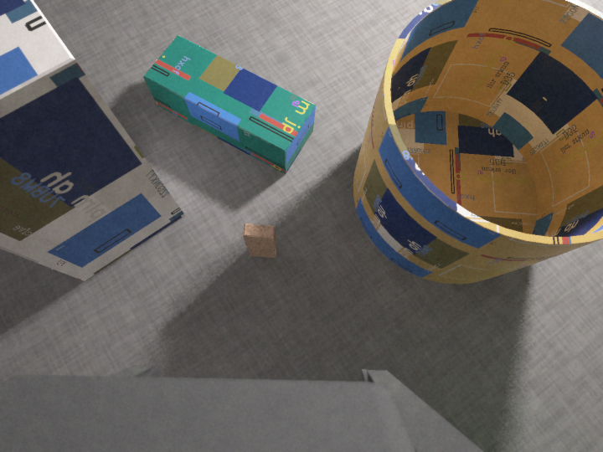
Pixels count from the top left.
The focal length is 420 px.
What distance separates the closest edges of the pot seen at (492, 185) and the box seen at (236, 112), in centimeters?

4.3

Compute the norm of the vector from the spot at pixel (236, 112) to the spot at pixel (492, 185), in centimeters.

21.0

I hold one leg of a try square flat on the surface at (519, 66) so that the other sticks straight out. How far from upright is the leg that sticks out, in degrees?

89

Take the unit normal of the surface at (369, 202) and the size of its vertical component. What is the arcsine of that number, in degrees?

2

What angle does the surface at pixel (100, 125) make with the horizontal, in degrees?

90

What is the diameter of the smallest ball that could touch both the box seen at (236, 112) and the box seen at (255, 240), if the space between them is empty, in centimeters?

6.1

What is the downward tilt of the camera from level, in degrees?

72

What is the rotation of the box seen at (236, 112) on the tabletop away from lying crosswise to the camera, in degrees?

30

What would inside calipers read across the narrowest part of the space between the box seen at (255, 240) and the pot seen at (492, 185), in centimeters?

6.7

